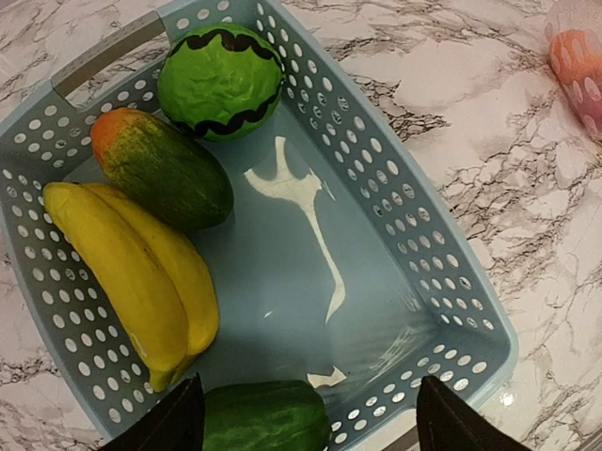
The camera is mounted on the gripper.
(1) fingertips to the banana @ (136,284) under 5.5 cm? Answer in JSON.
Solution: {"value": false}
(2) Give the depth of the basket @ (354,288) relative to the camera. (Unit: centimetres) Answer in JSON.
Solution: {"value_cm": 21.8}
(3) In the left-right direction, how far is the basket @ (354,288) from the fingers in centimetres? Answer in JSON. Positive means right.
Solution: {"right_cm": 3.2}
